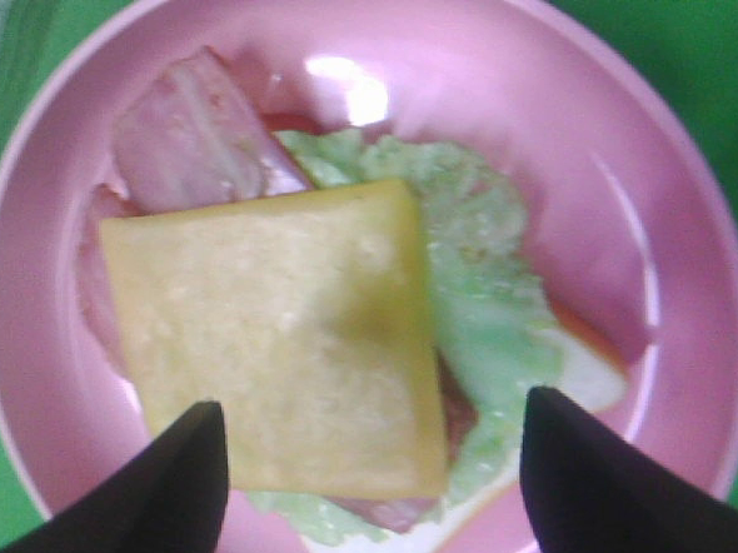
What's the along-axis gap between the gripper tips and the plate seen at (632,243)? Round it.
Approx. 5 centimetres
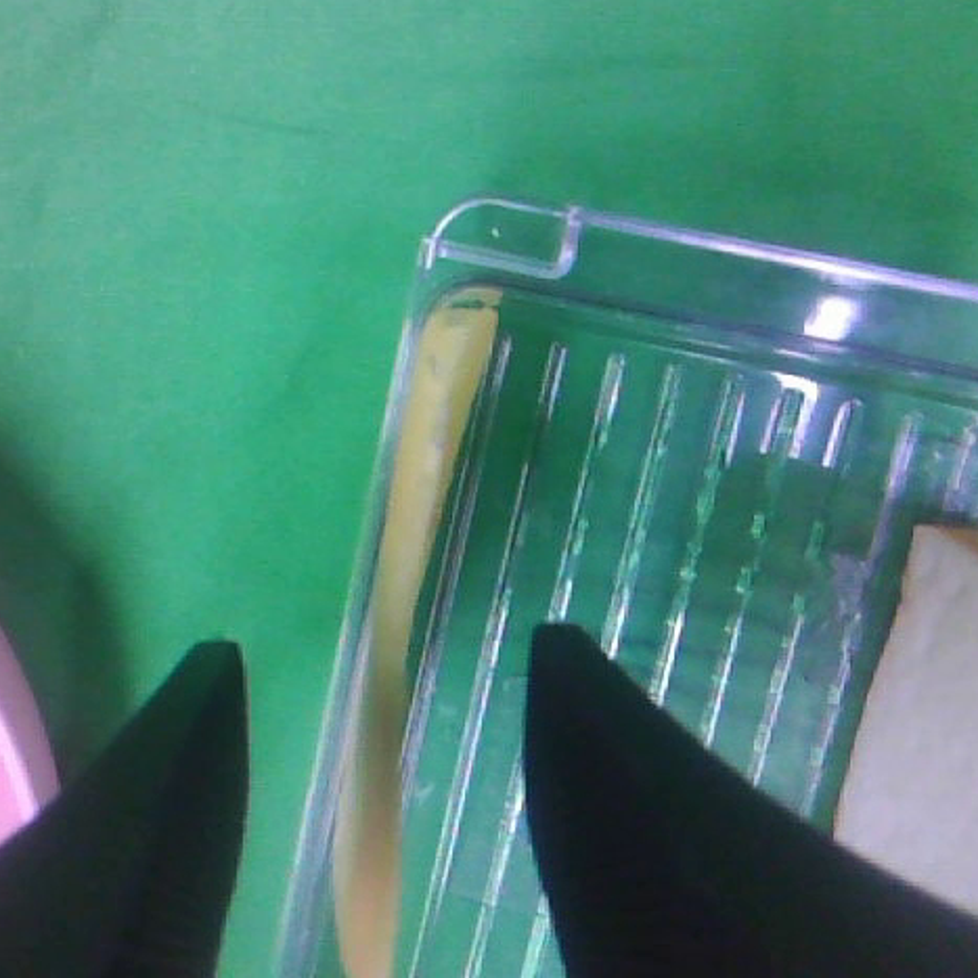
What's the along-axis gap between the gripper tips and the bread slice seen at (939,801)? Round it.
Approx. 4 centimetres
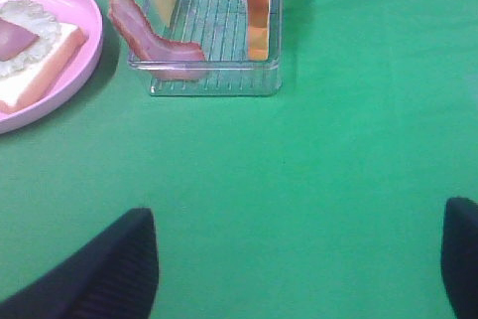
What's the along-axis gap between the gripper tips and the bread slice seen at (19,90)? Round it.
Approx. 32 centimetres
